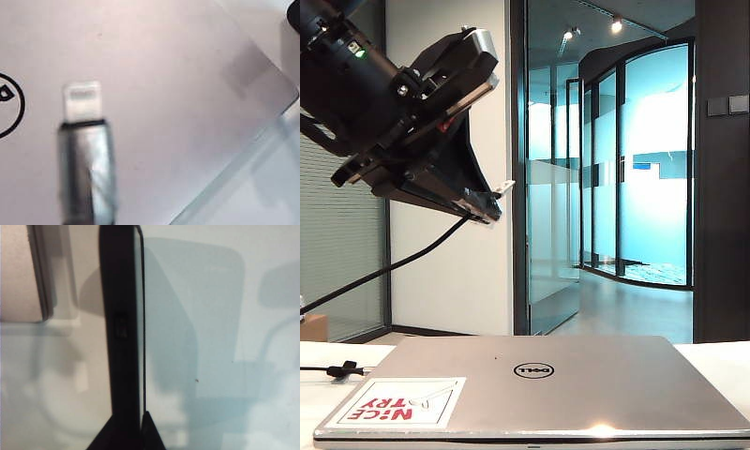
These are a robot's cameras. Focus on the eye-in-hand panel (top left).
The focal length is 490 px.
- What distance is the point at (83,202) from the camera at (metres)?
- 0.085 metres.
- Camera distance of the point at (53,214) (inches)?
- 10.1 inches.
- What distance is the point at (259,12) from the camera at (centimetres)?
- 36.0 centimetres.
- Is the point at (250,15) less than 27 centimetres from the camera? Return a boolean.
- False
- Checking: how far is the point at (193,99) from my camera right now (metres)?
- 0.301 metres.
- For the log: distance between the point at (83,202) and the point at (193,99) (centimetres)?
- 22.0 centimetres.
